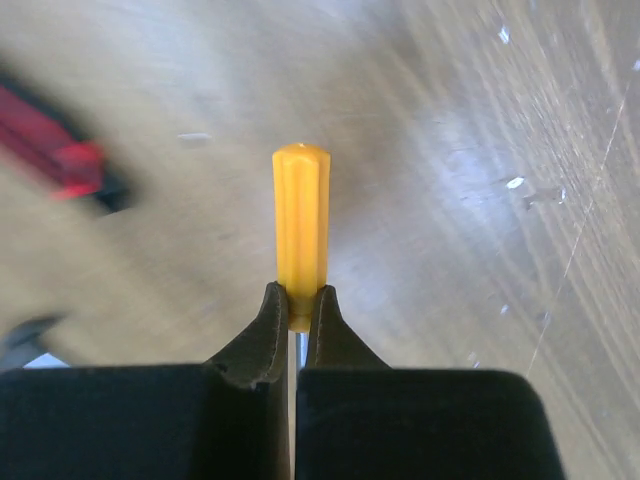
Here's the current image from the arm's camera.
What is the true 3D distance from the point at (x=348, y=35) to the orange screwdriver handle at (x=300, y=215) (cm)? Answer in JSON.
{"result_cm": 8}
Which one is less deep in the scene, the point at (x=479, y=86) or the orange screwdriver handle at (x=300, y=215)? Answer in JSON.
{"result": "orange screwdriver handle at (x=300, y=215)"}
Let me check the distance from the point at (x=479, y=86) to the point at (x=415, y=17). Measure in cm. Answer in JSON.
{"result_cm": 4}
Less than 10 cm between the lens and the point at (x=425, y=309)? Answer in JSON.
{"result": false}
Give me the range from the camera to the point at (x=348, y=35). Measure in cm. Answer in JSON.
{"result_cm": 15}
Camera distance of the point at (x=415, y=17) (cm)? Answer in JSON.
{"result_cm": 14}
